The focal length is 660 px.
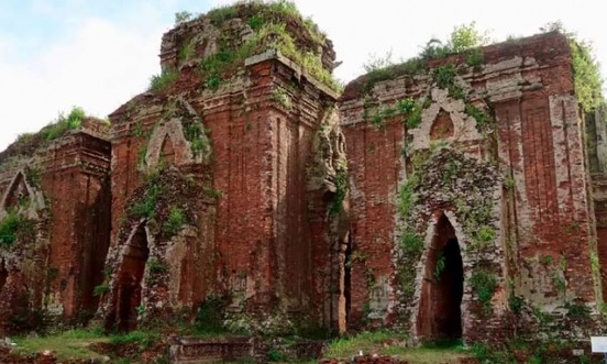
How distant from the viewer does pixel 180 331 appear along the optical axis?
1374 centimetres

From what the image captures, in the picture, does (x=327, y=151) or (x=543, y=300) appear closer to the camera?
(x=543, y=300)

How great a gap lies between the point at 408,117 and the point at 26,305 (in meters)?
11.7

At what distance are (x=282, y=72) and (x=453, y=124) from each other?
4.30 meters

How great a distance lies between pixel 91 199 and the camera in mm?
19496

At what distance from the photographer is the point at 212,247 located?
15.2 meters

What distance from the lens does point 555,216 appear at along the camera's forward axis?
491 inches

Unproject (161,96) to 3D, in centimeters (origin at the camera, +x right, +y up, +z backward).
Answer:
(-374, 225, -1738)

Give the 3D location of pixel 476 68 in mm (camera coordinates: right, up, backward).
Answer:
(3574, 2338, -13843)

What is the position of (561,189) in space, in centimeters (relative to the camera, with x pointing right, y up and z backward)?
(480, -14, -1250)

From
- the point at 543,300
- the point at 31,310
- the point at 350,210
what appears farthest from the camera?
the point at 31,310

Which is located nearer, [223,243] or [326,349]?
[326,349]

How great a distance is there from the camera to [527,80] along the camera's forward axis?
1325 centimetres

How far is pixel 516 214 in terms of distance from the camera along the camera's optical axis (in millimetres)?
12833

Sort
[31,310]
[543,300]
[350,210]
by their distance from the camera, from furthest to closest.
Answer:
[31,310]
[350,210]
[543,300]

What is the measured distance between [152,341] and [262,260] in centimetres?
289

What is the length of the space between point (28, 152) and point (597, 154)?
1643 centimetres

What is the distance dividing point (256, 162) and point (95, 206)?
689 cm

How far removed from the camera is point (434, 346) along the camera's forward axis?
12140 mm

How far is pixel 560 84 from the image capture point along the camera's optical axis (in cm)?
1296

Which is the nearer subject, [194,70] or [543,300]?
[543,300]

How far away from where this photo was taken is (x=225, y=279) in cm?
1491

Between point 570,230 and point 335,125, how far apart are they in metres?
6.88
